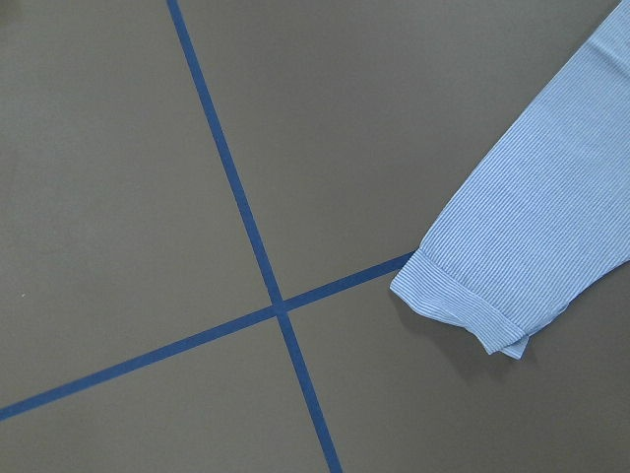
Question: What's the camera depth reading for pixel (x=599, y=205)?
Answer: 38.8 cm

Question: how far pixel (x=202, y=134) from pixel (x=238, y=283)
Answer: 14.3 cm

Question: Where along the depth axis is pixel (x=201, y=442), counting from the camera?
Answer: 38.6 cm

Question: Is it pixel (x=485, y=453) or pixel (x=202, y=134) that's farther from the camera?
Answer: pixel (x=202, y=134)

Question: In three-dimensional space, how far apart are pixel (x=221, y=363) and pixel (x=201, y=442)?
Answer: 6.8 cm

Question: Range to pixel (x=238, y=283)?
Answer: 40.3 cm

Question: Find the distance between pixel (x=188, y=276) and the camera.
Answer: 40.8 cm

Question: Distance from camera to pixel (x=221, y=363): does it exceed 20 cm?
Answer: yes

